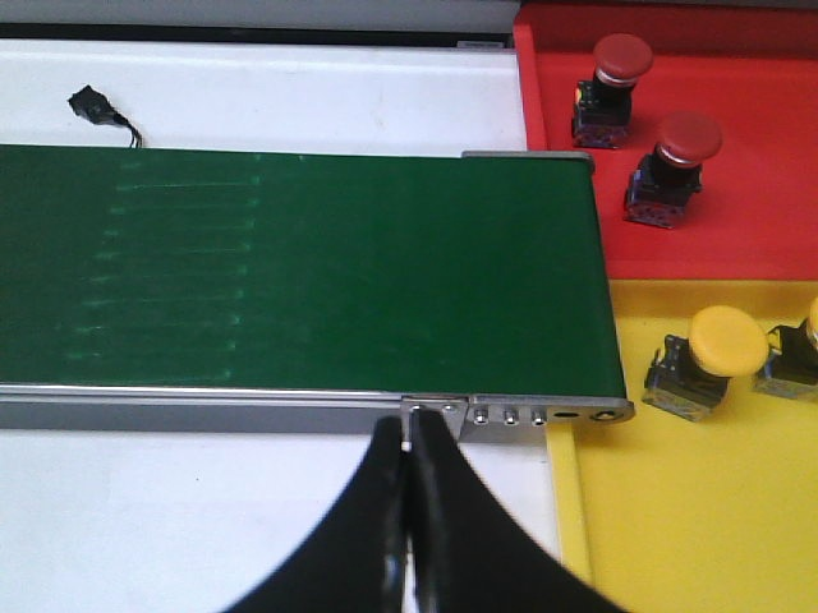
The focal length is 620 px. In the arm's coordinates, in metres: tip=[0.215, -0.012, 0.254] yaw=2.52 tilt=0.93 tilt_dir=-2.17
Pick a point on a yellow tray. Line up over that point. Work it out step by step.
Yellow tray: at (692, 517)
Going straight down, the gripper lands at: (437, 610)
Offset right in the picture ≈ 0.137 m
Offset up in the picture ≈ 0.040 m
Picture right, in the arm's axes = (cos(yaw), sin(yaw)) = (cos(2.52), sin(2.52)) = (-0.813, 0.582)
Picture up, in the arm's axes = (-sin(yaw), cos(yaw)) = (-0.582, -0.813)
Move = offset right · picture right + offset up · picture up = 0.137 · (-0.813, 0.582) + 0.040 · (-0.582, -0.813) = (-0.135, 0.047) m
Goal = tip + move = (0.215, -0.012) + (-0.135, 0.047) = (0.080, 0.035) m
Length of the move = √((-0.135)² + 0.047²) = 0.143 m
Already lined up (within 0.02 m)? 0.143 ≥ 0.02, so no
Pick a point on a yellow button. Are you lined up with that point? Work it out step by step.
Yellow button: at (729, 344)
Going straight down, the gripper lands at: (437, 610)
Offset right in the picture ≈ 0.146 m
Offset up in the picture ≈ 0.102 m
Picture right, in the arm's axes = (cos(yaw), sin(yaw)) = (cos(2.52), sin(2.52)) = (-0.813, 0.582)
Picture up, in the arm's axes = (-sin(yaw), cos(yaw)) = (-0.582, -0.813)
Move = offset right · picture right + offset up · picture up = 0.146 · (-0.813, 0.582) + 0.102 · (-0.582, -0.813) = (-0.178, 0.002) m
Goal = tip + move = (0.215, -0.012) + (-0.178, 0.002) = (0.037, -0.010) m
Length of the move = √((-0.178)² + 0.002²) = 0.178 m
Lined up (within 0.02 m)? 0.178 ≥ 0.02, so no
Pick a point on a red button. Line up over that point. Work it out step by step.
Red button: at (623, 56)
Going straight down, the gripper lands at: (437, 610)
Offset right in the picture ≈ 0.134 m
Offset up in the picture ≈ 0.303 m
Picture right, in the arm's axes = (cos(yaw), sin(yaw)) = (cos(2.52), sin(2.52)) = (-0.813, 0.582)
Picture up, in the arm's axes = (-sin(yaw), cos(yaw)) = (-0.582, -0.813)
Move = offset right · picture right + offset up · picture up = 0.134 · (-0.813, 0.582) + 0.303 · (-0.582, -0.813) = (-0.285, -0.168) m
Goal = tip + move = (0.215, -0.012) + (-0.285, -0.168) = (-0.070, -0.180) m
Length of the move = √((-0.285)² + (-0.168)²) = 0.331 m
Already lined up (within 0.02 m)? 0.331 ≥ 0.02, so no
